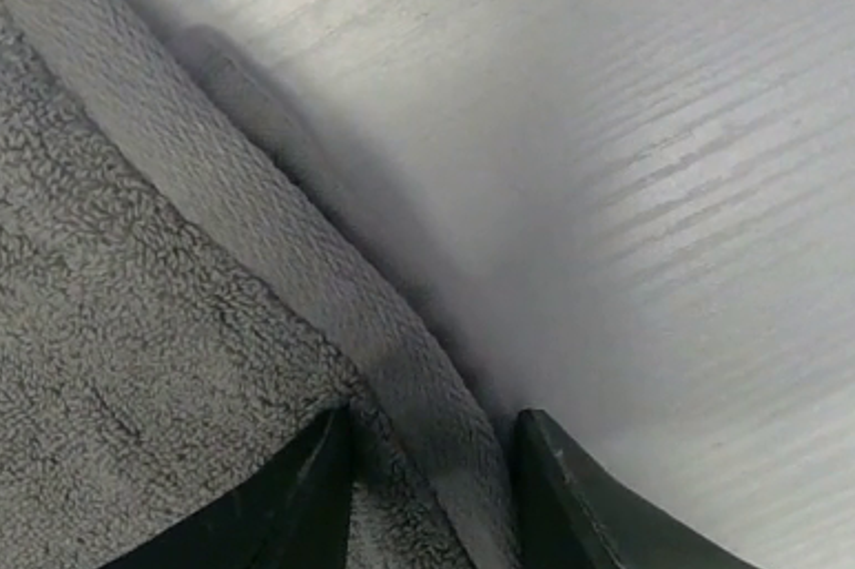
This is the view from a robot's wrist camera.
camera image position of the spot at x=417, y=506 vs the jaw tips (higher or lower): lower
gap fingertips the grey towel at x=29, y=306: 7 cm
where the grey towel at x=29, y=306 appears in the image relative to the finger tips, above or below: above
